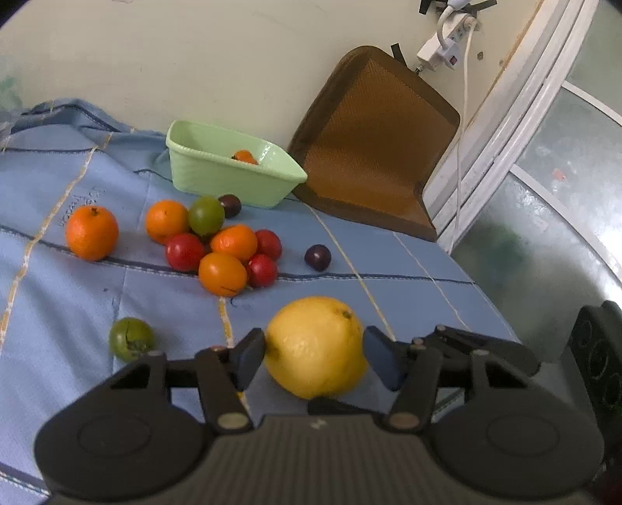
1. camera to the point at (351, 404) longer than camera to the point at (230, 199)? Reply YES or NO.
NO
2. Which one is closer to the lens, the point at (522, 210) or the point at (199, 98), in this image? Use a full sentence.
Checking the point at (522, 210) against the point at (199, 98), the one with less depth is the point at (199, 98).
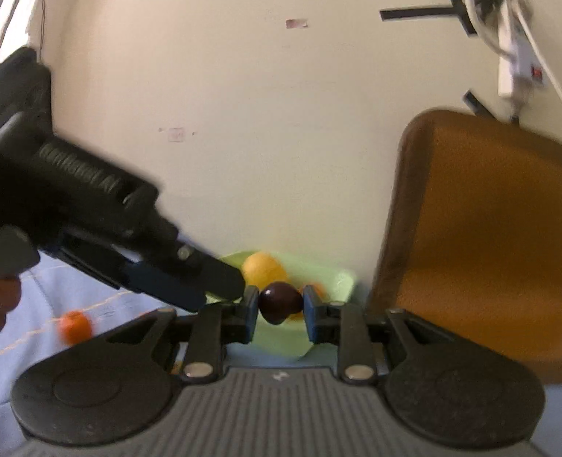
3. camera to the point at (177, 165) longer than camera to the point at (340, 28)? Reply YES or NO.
YES
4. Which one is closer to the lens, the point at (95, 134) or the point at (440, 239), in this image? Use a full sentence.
Checking the point at (95, 134) against the point at (440, 239), the one with less depth is the point at (440, 239).
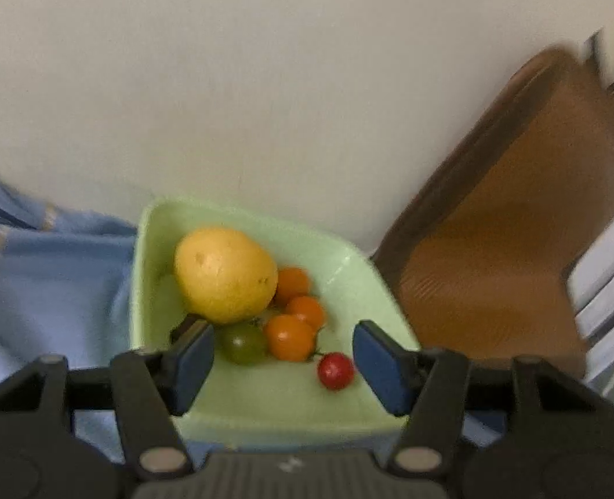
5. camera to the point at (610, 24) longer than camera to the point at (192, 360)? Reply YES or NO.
YES
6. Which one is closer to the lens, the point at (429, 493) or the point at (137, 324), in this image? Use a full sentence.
Checking the point at (429, 493) against the point at (137, 324), the one with less depth is the point at (429, 493).
